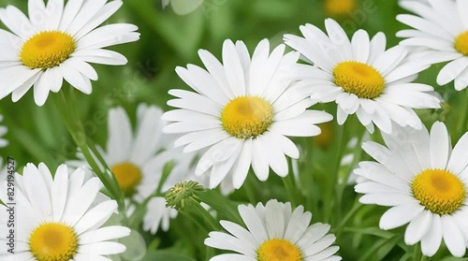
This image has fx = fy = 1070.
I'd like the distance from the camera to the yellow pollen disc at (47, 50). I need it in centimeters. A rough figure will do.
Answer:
34 cm, roughly.
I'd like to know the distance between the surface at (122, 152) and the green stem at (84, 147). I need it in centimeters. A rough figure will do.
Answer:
roughly 9 cm
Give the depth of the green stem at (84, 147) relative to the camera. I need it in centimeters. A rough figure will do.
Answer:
34 cm, roughly.
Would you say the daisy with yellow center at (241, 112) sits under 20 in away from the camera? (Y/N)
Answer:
Y
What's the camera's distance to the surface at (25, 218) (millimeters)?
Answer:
Around 326 mm.
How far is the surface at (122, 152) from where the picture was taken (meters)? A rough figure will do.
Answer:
Maybe 0.43 m.
